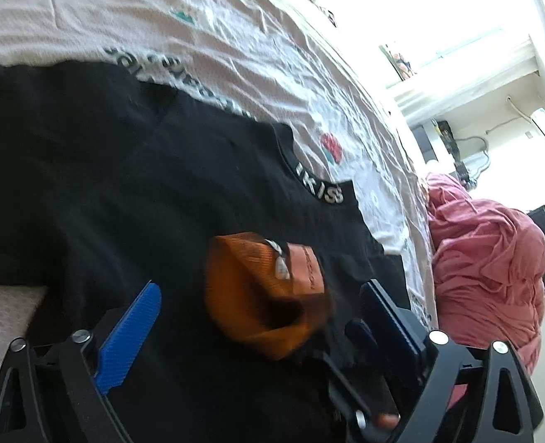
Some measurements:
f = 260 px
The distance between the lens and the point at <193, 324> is 13.3 cm.
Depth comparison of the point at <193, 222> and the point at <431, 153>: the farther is the point at <431, 153>.
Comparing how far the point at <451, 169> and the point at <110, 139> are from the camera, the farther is the point at <451, 169>.
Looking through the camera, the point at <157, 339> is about 11.3 cm away.
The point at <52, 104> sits 9.4 cm from the camera.
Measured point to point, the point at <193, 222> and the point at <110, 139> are 7.4 cm apart.
